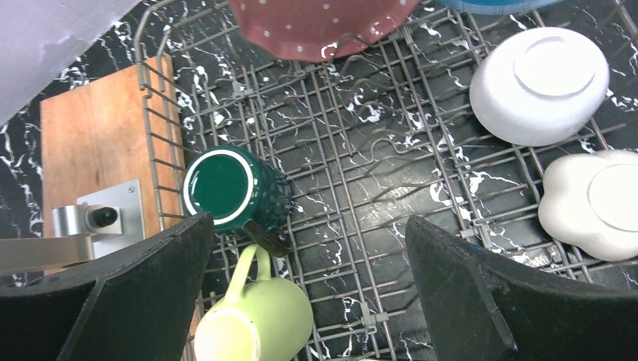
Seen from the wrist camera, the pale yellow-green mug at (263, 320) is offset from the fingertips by four centimetres to the left.
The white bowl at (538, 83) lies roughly twenty-five centimetres from the fingertips.
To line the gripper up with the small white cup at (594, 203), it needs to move twenty-three centimetres to the right.
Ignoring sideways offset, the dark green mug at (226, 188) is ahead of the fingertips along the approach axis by ten centimetres.
